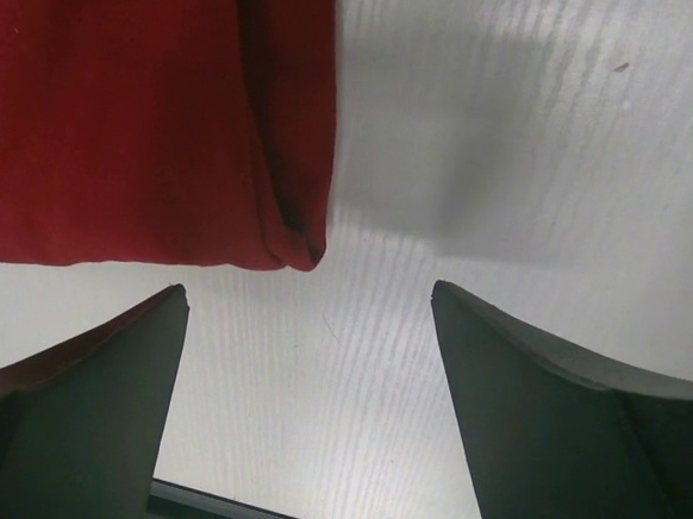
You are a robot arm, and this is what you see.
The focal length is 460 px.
Q1. How far would my fingertips travel in a straight line to get to the red cloth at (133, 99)? Give it in millimeters. Roughly is fine.
A1. Close to 80 millimetres.

